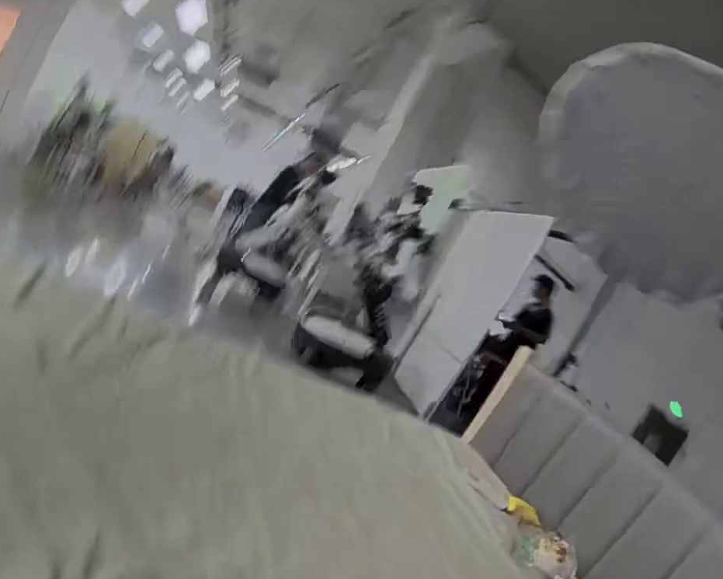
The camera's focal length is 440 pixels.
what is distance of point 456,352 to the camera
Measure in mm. 3220 millimeters
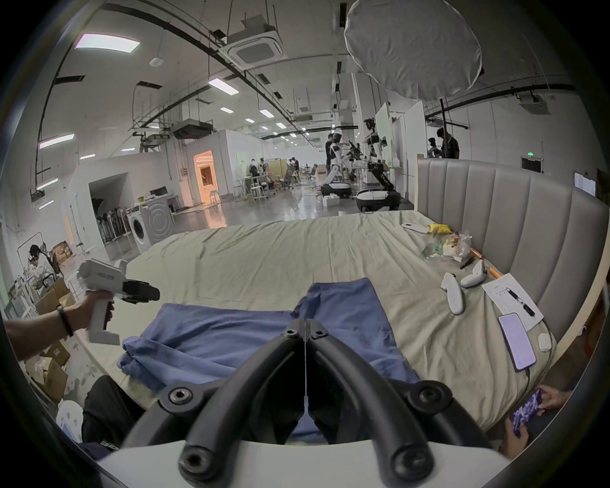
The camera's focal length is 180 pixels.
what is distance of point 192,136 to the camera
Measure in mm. 5572 millimeters
